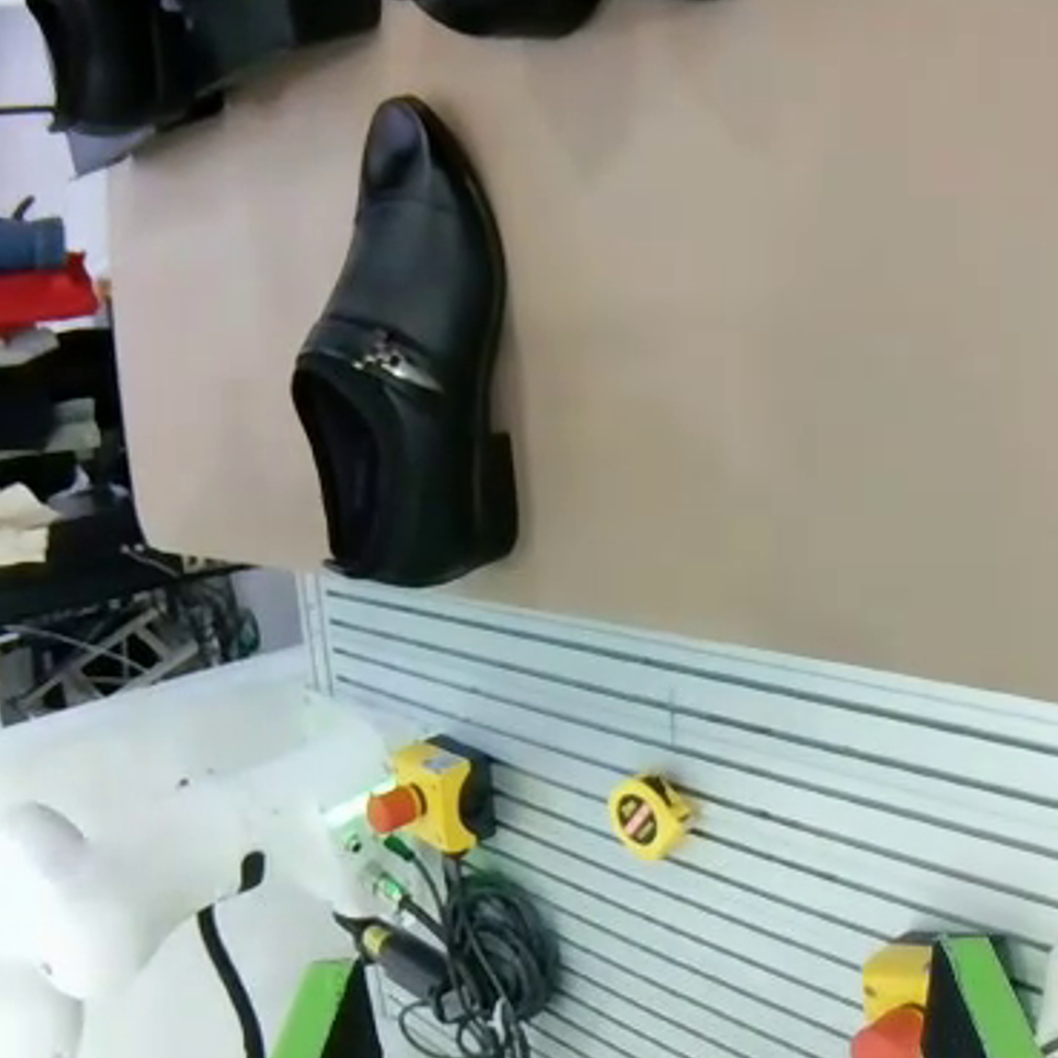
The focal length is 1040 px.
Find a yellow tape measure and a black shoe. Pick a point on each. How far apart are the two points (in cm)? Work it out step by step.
Yellow tape measure: at (649, 812), depth ~ 73.9 cm
Black shoe: at (394, 368), depth ~ 49.7 cm
Offset in the image plane ~ 28.5 cm
Depth offset = 73.9 - 49.7 = 24.2 cm
Straight-line distance = sqrt(offset in the image plane**2 + depth offset**2) = sqrt(28.5**2 + 24.2**2) = 37.4 cm
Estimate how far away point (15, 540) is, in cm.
164.4
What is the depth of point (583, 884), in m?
0.849
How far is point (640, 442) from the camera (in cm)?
49.3
